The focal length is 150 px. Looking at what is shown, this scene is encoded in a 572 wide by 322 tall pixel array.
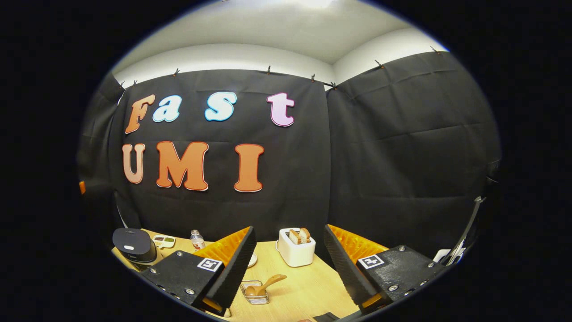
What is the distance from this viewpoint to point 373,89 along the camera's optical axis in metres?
0.664

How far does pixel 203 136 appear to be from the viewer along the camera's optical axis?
27.47 inches

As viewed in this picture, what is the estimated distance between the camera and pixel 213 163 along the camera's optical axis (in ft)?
2.353

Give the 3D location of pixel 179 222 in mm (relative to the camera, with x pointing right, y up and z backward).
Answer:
(-660, -403, -620)

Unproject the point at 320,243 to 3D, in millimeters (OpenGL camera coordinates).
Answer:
(235, -665, -895)

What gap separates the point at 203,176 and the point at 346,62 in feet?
7.342

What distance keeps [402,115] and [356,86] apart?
1.419 ft

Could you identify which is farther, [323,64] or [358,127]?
[323,64]

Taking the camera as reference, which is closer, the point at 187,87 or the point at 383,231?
the point at 383,231

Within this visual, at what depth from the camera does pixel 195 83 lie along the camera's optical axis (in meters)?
0.670

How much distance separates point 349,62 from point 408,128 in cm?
164.0

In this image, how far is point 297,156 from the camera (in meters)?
0.884

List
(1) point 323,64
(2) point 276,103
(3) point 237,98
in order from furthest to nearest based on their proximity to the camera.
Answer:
(1) point 323,64, (2) point 276,103, (3) point 237,98

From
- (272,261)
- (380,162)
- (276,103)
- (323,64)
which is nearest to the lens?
(272,261)

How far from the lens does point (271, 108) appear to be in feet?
2.755

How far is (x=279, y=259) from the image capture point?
543 millimetres

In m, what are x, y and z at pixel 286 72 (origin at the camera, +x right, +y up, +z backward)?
(-0.017, 1.098, -1.231)

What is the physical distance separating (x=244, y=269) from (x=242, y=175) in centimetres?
71.7

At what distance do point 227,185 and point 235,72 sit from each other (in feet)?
2.845

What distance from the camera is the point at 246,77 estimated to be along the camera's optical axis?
2.595 feet

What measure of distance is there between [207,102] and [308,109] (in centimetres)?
66.9

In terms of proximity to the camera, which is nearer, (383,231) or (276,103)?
(383,231)

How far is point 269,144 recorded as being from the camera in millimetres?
832
